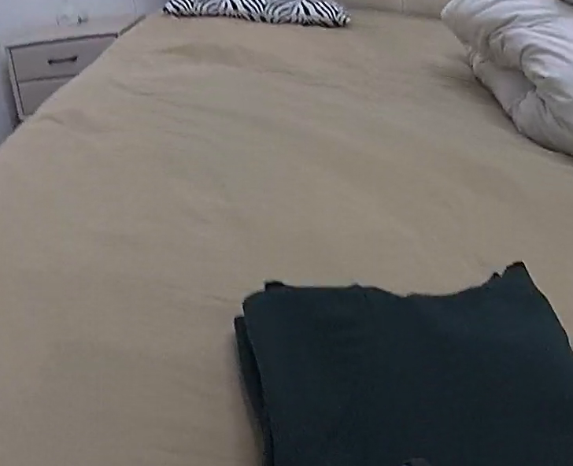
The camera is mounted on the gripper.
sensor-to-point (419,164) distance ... 57.9cm
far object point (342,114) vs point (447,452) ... point (342,114)
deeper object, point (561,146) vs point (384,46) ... point (384,46)
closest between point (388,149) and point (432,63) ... point (388,149)
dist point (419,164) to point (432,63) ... 64.2cm
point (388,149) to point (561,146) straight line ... 34.1cm
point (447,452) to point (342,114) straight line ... 53.1cm
